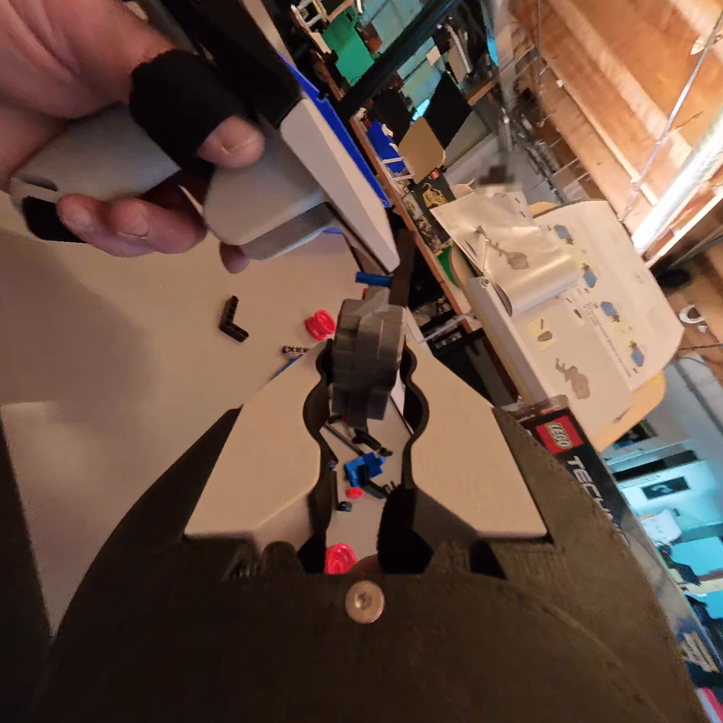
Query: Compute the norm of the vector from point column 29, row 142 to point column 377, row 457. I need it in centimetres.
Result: 32.4 centimeters
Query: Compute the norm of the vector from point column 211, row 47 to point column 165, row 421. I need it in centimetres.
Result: 17.7 centimeters
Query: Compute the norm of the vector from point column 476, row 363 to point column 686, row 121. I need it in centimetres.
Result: 426.4 centimeters
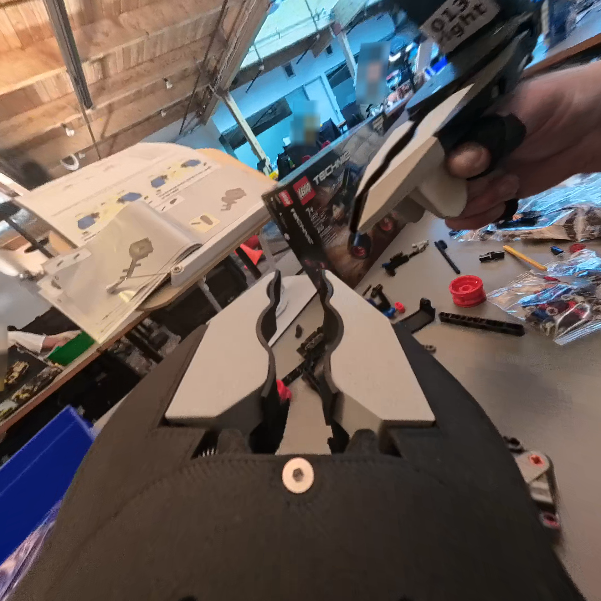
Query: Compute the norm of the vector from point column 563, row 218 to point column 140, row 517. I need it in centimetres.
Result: 41.1 centimeters
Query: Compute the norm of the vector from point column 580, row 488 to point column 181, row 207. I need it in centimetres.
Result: 51.8 centimeters
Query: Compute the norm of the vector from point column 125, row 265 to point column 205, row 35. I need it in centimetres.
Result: 681.4 centimeters
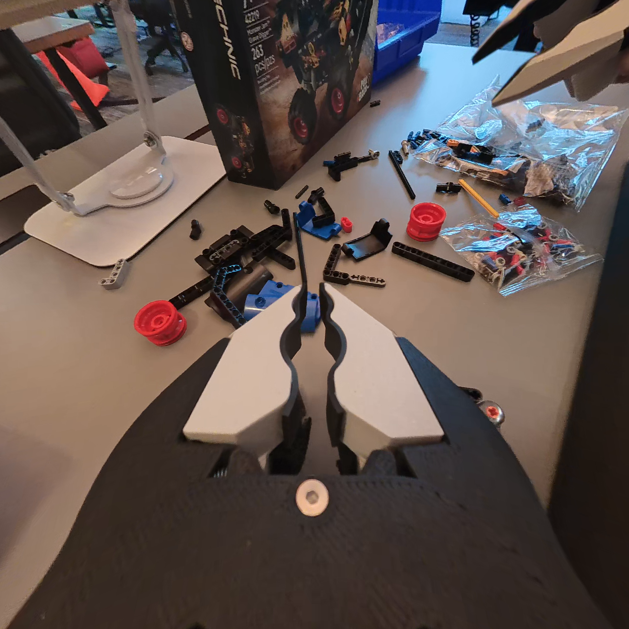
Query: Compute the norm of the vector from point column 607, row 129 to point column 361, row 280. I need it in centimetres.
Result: 35.5 centimeters
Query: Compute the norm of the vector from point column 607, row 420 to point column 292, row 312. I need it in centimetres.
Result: 18.5 centimeters
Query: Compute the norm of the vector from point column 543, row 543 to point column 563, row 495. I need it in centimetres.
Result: 13.6 centimeters
